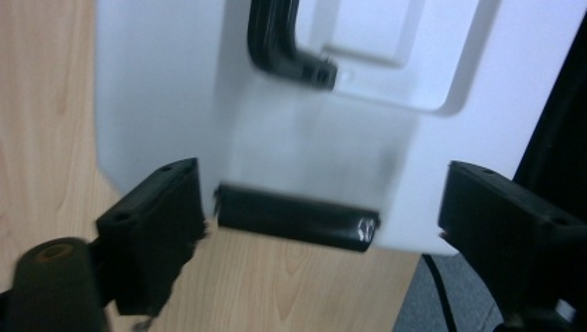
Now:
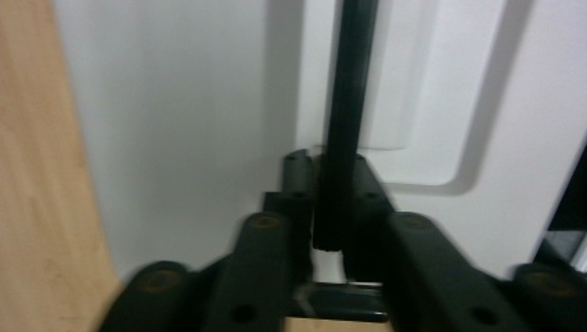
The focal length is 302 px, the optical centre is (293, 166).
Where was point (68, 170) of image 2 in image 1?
[47, 116]
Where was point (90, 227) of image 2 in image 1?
[59, 182]
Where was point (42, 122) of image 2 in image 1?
[29, 60]
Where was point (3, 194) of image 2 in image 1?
out of view
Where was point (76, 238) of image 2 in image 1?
[40, 193]
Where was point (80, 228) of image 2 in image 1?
[47, 182]
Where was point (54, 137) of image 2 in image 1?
[39, 78]
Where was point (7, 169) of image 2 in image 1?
out of view
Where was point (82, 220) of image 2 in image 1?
[51, 173]
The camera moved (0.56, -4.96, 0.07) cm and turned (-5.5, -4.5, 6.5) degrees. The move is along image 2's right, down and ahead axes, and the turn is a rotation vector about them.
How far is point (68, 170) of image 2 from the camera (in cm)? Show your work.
In image 1: (47, 116)
Lens distortion: small
Corrected for the turn = (47, 116) rotated by (5.5, 4.5, -6.5) degrees = (75, 115)
Parallax in y = 115 - 170 = -55 px
Pixels from centre = 115 - 166 = -51 px
Depth = (focal length · move down - pixels from centre · move ahead) / parallax = (302 · (-4.96) - (-51) · 0.07) / (-55) = (-1497.92 - (-3.57)) / (-55) = -1494.35 / (-55) = 27.2 cm
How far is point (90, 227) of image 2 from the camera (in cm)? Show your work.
In image 1: (59, 182)
Lens distortion: small
Corrected for the turn = (59, 182) rotated by (5.5, 4.5, -6.5) degrees = (97, 177)
Parallax in y = 177 - 227 = -50 px
Pixels from centre = 177 - 166 = 11 px
Depth = (focal length · move down - pixels from centre · move ahead) / parallax = (302 · (-4.96) - 11 · 0.07) / (-50) = (-1497.92 - 0.77) / (-50) = -1498.69 / (-50) = 30.0 cm
